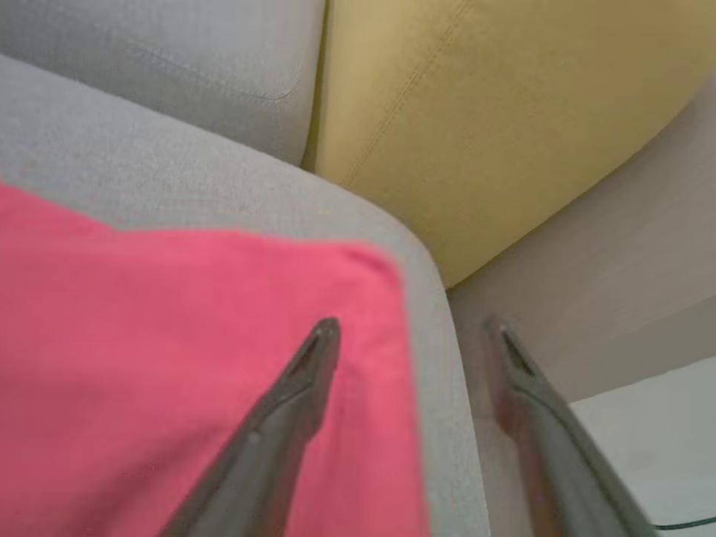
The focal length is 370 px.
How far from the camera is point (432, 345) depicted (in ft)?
1.03

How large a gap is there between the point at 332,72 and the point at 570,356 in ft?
1.58

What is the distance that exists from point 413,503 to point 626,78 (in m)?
0.41

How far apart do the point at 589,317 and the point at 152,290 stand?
0.45m

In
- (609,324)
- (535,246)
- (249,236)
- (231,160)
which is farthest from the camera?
(535,246)

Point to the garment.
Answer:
(112, 359)

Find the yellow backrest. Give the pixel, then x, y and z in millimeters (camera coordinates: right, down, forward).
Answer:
[493,111], at (132, -154, 356)

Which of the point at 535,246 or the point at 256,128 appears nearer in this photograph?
the point at 256,128

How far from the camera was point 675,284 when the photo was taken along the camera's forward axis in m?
0.34

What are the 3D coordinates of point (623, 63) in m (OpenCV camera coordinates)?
(0.245, -0.191, 0.320)

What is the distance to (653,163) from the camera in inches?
15.48

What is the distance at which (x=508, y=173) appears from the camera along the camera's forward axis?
0.41m

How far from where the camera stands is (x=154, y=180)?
0.27 meters

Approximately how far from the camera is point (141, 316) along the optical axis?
209mm

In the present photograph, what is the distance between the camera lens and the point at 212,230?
0.27 metres

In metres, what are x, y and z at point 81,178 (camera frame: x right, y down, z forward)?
(-0.162, -0.053, 0.238)

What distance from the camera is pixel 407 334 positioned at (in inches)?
11.83

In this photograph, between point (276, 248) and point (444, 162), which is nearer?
point (276, 248)

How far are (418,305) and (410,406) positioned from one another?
0.343 ft
